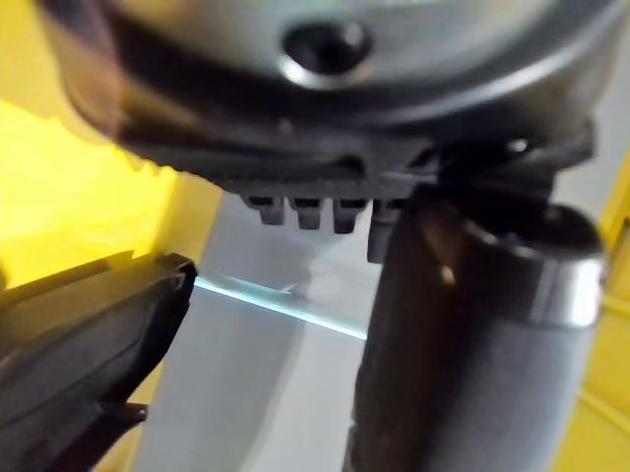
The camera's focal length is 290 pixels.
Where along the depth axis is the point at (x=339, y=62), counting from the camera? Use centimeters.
Approximately 4.2 cm.
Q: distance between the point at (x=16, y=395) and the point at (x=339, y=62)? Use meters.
0.197 m
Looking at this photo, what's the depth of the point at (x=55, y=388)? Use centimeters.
15.4 cm or so.
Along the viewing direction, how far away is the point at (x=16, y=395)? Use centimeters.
Estimated at 13.4 cm.
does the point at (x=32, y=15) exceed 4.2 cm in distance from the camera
Yes.
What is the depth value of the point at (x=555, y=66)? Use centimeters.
Somewhere near 4.0 cm.
